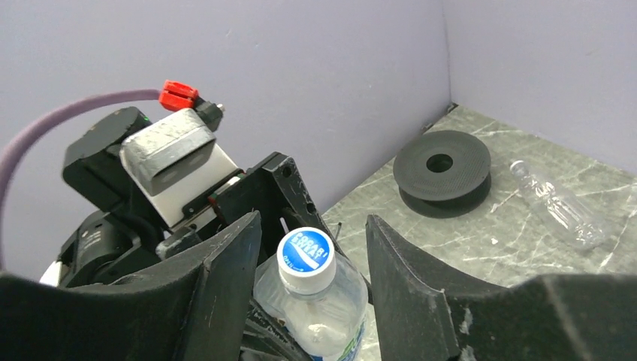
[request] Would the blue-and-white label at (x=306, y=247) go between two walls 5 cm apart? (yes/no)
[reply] yes
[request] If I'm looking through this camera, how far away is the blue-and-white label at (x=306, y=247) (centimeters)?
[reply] 17 cm
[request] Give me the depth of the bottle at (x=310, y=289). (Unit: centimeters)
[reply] 17 cm
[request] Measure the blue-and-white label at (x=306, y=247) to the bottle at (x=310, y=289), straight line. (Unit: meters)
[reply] 0.02 m
